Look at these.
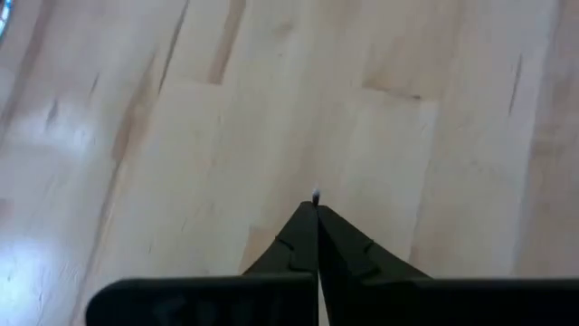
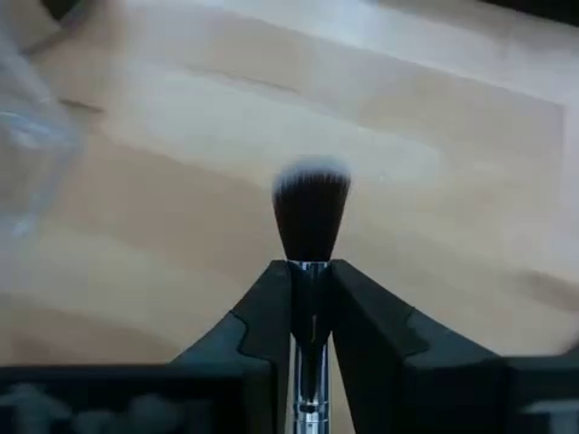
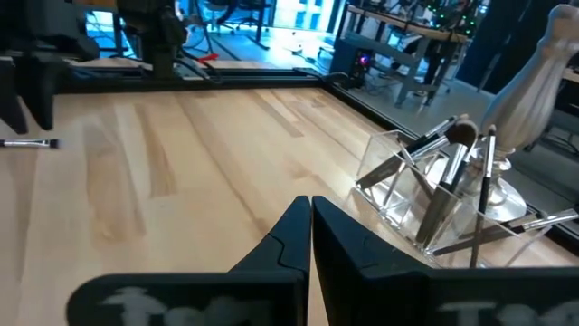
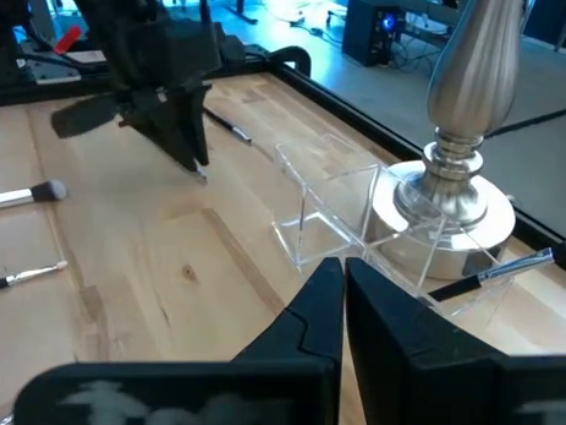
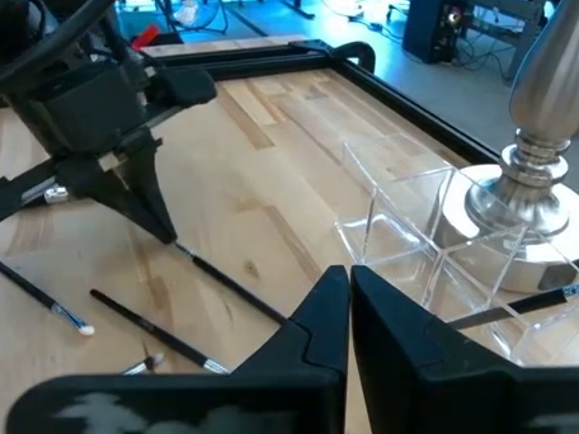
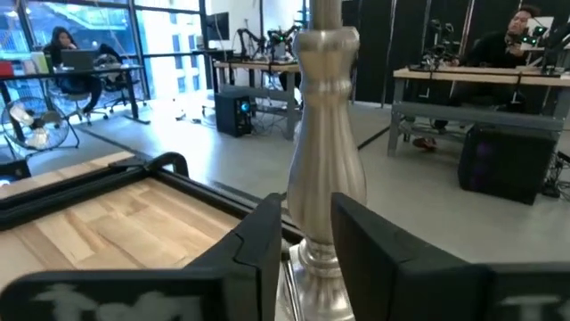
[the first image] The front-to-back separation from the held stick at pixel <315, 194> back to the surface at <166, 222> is 31 millimetres.
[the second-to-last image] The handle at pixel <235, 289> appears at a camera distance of 297 millimetres.
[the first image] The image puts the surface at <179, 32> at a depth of 200 millimetres.
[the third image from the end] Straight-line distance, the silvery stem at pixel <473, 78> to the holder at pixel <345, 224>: 164 millimetres.
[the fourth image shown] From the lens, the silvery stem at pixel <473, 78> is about 254 millimetres away.
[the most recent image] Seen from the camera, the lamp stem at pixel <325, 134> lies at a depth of 189 millimetres.
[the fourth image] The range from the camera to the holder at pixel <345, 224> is 364 millimetres.
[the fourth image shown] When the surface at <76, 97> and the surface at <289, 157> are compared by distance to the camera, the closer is the surface at <289, 157>.
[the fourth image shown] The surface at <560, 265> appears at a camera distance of 328 millimetres.
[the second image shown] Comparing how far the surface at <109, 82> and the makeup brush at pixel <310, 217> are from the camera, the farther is the surface at <109, 82>.
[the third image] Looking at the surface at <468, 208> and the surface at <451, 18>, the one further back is the surface at <451, 18>.
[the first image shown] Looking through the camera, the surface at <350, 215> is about 157 millimetres away.
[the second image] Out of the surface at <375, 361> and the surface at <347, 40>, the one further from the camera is the surface at <347, 40>.
